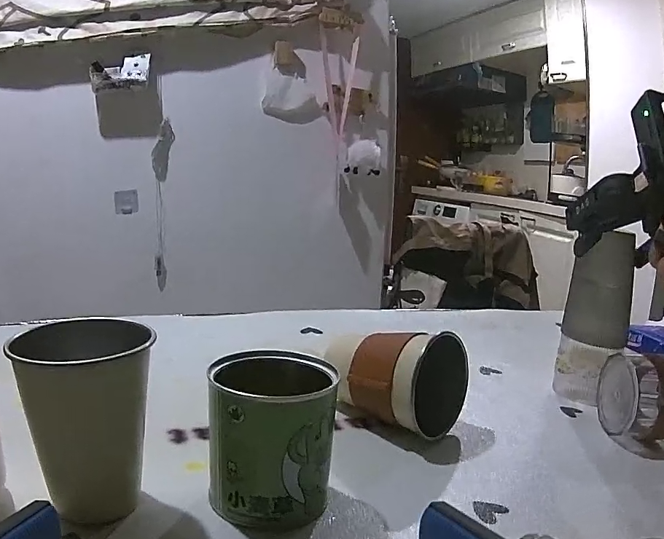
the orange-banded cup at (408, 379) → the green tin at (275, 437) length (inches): 5.4
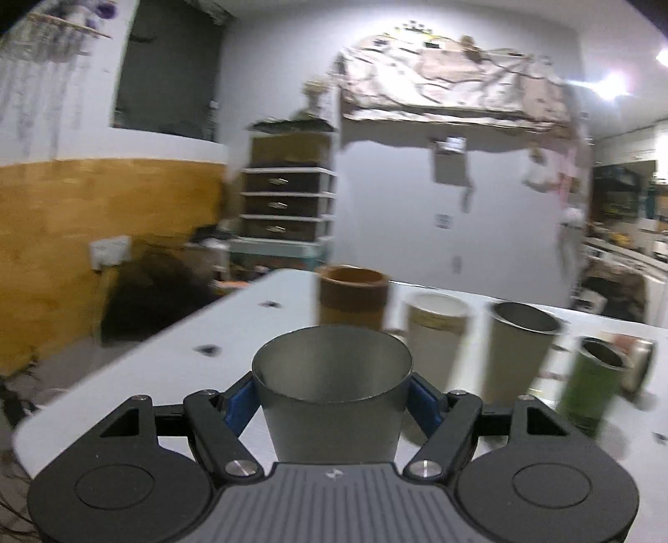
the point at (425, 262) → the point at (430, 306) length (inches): 41.1
